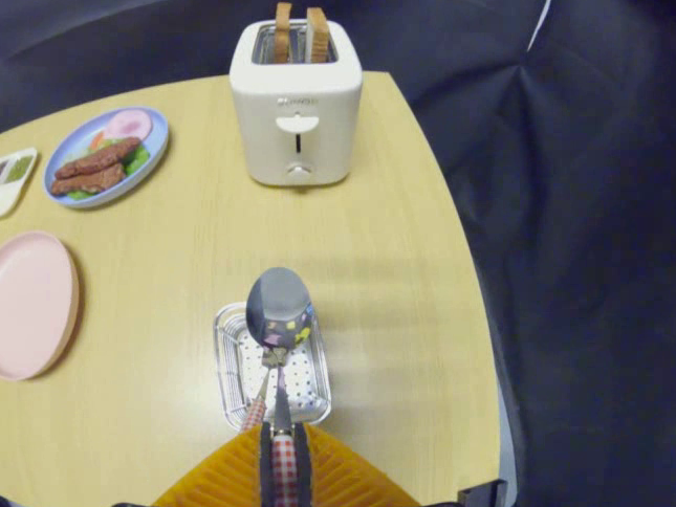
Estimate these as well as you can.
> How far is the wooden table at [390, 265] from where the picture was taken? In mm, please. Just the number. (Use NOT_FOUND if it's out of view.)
372
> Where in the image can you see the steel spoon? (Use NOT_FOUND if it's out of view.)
[279, 309]
